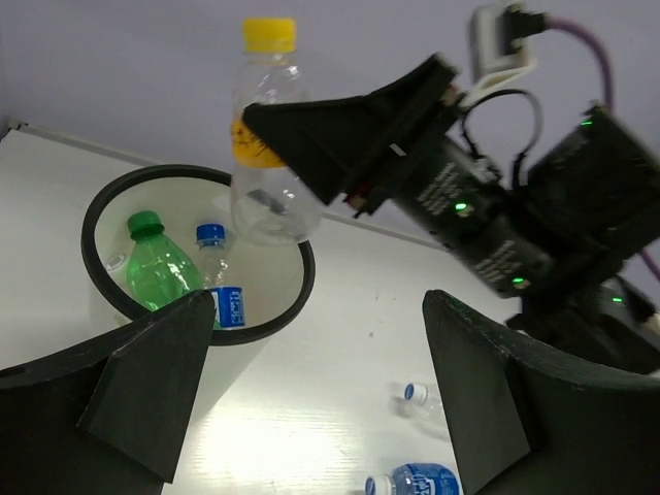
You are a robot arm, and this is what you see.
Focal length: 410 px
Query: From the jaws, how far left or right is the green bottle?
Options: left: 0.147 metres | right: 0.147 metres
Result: left: 0.147 metres
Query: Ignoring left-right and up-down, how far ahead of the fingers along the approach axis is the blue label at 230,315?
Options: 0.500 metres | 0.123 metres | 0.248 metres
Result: 0.123 metres
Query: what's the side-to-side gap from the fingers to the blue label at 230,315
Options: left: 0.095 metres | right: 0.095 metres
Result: left: 0.095 metres
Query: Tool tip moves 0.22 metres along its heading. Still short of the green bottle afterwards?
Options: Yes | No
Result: No
